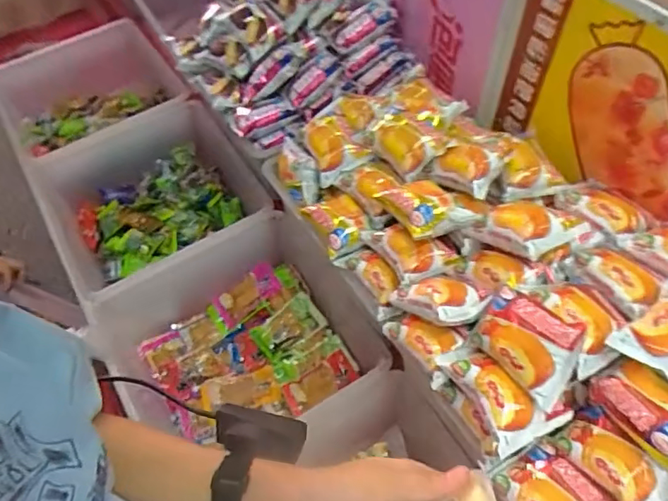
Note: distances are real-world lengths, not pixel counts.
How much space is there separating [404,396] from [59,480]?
415mm

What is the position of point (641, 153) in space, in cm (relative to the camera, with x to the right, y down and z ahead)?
(32.0, -10.1, 56.8)

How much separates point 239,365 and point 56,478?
0.455 metres

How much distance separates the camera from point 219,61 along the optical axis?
2.433ft

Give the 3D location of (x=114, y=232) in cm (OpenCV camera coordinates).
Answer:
(-33.9, -2.8, 84.3)

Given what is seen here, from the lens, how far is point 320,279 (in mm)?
804

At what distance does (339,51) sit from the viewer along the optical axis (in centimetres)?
71.4

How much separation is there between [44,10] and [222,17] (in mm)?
574

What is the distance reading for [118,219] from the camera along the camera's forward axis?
33.07 inches

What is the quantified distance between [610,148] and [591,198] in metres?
0.058

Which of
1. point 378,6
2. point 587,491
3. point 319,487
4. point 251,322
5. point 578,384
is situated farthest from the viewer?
point 251,322

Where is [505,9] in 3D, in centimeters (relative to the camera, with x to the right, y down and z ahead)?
(19.8, -27.9, 63.2)

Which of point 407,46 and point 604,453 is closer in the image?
point 604,453

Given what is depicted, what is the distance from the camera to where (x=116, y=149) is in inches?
36.15

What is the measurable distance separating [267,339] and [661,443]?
0.498 m

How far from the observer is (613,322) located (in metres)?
0.477

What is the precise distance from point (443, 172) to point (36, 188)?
25.23 inches

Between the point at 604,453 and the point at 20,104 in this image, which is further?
the point at 20,104

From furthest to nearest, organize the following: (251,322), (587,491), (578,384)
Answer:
(251,322)
(578,384)
(587,491)

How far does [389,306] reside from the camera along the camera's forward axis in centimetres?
58.9

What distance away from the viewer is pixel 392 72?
76.3 centimetres

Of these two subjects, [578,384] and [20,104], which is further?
[20,104]

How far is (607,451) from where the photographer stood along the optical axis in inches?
18.43
